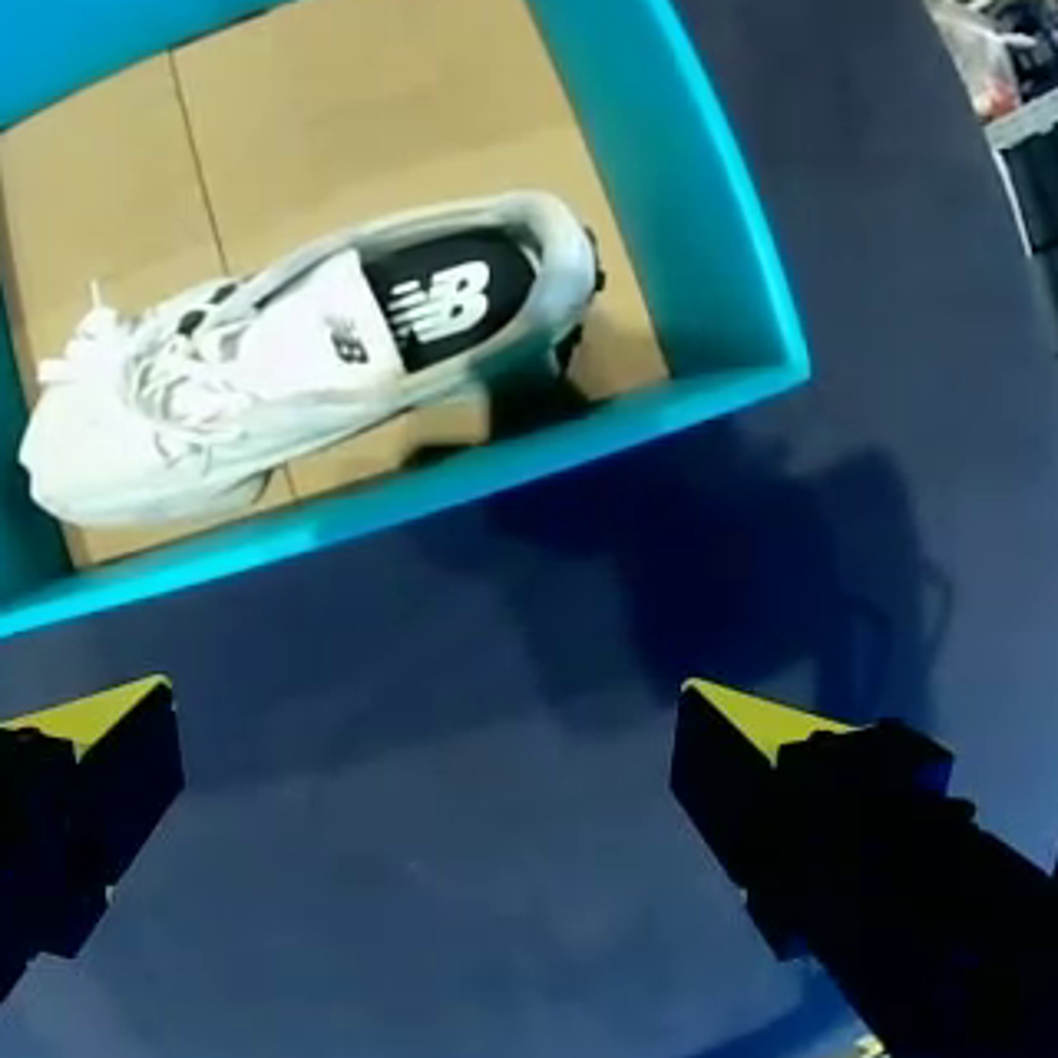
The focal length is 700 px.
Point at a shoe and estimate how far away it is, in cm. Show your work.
Location: (166, 411)
Opposite edges: (280, 262), (333, 443)
Size in the image = sqrt((333 - 280)^2 + (443 - 262)^2) = 189 px
Real size: about 7.5 cm
Depth = focal length * real size / size in the image = 700 * 7.5 / 189 = 27.8 cm
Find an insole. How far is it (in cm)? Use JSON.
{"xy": [454, 289], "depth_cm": 31.3}
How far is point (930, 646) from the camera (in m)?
0.361
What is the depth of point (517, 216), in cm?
25.5
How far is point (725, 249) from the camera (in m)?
0.244
